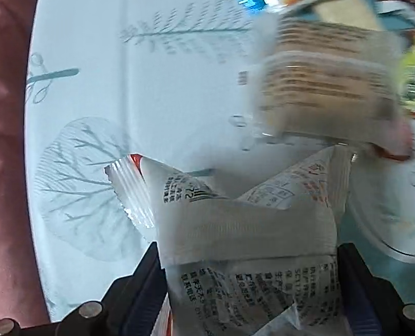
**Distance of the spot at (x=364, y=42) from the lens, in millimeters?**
184

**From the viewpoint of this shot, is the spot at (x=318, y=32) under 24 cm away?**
yes

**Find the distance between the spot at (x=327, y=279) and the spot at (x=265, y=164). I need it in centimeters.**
14.4

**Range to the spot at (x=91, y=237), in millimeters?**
209

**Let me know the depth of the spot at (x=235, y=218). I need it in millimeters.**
95

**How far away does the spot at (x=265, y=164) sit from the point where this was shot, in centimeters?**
22.8

